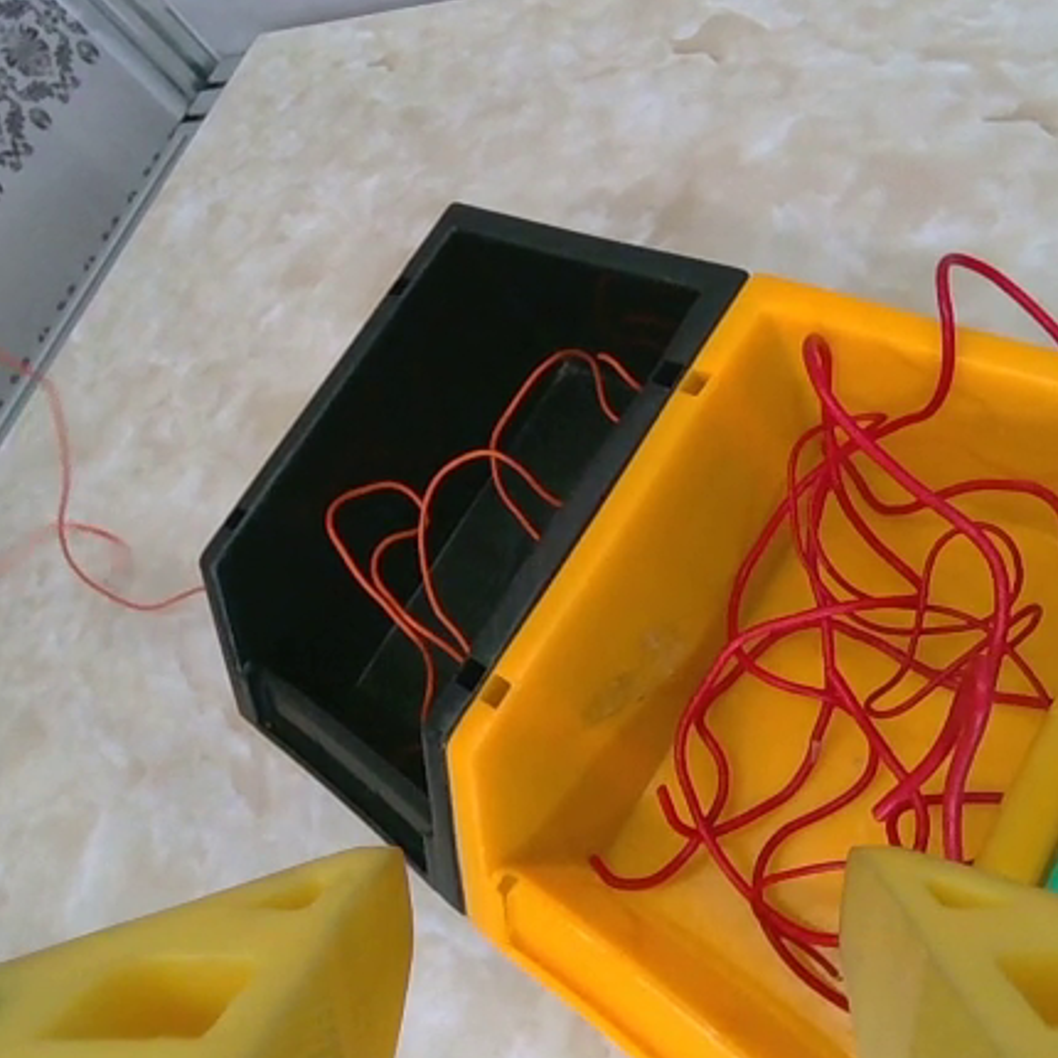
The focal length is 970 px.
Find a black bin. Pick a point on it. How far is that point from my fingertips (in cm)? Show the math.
Where the fingertips would meet: at (627, 895), depth ≈ 9.3 cm
Black bin: at (503, 291), depth ≈ 32.4 cm
Forward = object depth − fingertip depth = 32.4 − 9.3 = 23.1 cm
Right of the fingertips ≈ -4.0 cm
Down from the fingertips ≈ -11.5 cm
Total distance = √(forward² + right² + down²) = √(23.1² + (-4.0)² + (-11.5)²) = 26.1 cm
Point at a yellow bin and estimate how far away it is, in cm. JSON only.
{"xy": [557, 751], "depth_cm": 23.7}
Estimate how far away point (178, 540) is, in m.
0.434
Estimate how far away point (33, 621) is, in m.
0.455
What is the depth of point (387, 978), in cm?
8.5
